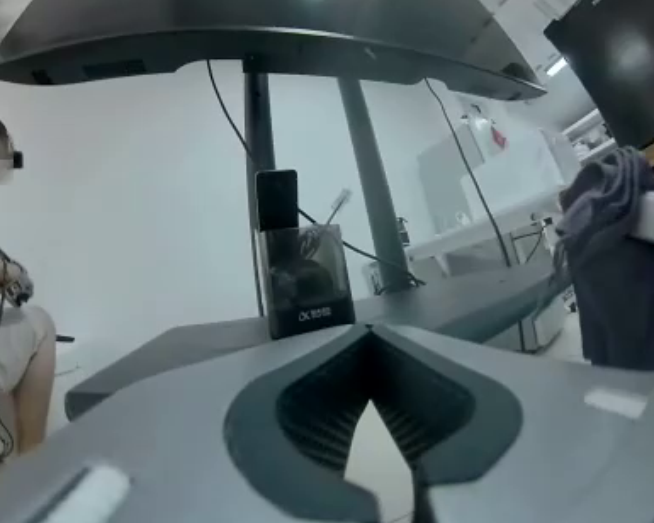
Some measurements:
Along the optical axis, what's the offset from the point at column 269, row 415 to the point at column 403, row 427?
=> 3.3 centimetres
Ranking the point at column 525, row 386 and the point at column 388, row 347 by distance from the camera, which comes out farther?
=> The point at column 388, row 347
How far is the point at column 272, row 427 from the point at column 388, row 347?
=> 5.2 centimetres
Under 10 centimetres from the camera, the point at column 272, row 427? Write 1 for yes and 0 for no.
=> 1
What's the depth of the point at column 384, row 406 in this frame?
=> 10.3 centimetres
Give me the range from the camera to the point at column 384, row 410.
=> 10.4 centimetres
